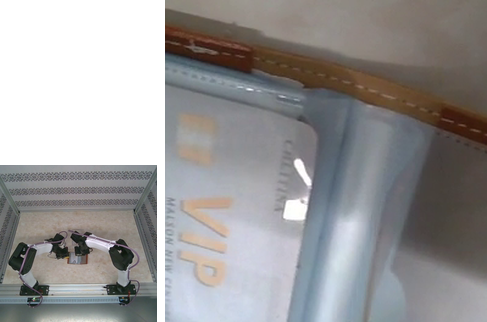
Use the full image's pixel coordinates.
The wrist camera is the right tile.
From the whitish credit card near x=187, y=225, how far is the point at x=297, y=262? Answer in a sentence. Measured point to point, the whitish credit card near x=187, y=225 and the point at x=297, y=262 are 2.9 cm apart.
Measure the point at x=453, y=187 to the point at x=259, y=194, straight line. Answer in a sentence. Measured point to point, the point at x=453, y=187 and the point at x=259, y=194 are 4.6 cm apart.
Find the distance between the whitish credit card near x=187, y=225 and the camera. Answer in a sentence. The whitish credit card near x=187, y=225 sits 12.4 cm from the camera.
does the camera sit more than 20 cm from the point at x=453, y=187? no
